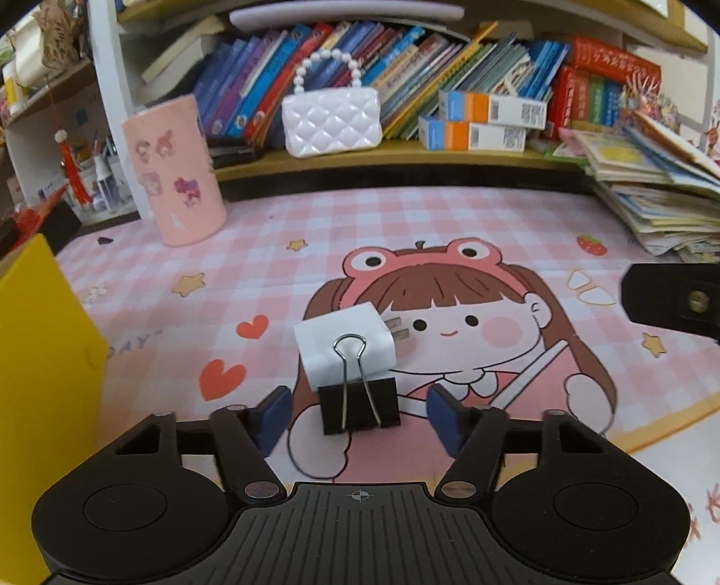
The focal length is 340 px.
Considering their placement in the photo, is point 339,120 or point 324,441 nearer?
point 324,441

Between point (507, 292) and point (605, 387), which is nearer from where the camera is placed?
point (605, 387)

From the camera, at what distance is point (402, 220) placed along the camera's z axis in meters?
0.334

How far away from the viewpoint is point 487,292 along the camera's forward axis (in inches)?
9.60

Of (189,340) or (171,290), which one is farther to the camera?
(171,290)

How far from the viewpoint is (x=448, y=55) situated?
35.1 centimetres

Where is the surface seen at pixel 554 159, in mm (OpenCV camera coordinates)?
(234, -184, 332)

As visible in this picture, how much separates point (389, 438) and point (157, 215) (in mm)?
331

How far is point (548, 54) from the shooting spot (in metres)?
0.333

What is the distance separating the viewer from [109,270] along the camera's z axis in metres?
0.321

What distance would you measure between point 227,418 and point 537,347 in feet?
0.626

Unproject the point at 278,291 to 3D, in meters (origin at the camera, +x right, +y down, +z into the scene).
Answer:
(-0.067, -0.015, 0.262)

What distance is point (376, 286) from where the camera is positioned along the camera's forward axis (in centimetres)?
25.8

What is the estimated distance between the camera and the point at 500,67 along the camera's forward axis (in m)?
0.355

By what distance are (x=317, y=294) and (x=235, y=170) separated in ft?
0.871

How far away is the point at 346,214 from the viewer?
1.153ft

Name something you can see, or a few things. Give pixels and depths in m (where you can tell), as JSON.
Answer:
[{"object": "white quilted purse", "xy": [332, 118], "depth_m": 0.364}, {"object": "white plug adapter", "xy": [343, 344], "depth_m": 0.175}, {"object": "pink cylindrical holder", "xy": [174, 171], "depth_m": 0.281}, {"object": "black binder clip", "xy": [358, 406], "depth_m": 0.168}, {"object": "pink cartoon desk mat", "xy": [405, 226], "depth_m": 0.324}, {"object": "yellow cardboard box", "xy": [40, 381]}]

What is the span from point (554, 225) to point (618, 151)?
0.420 feet
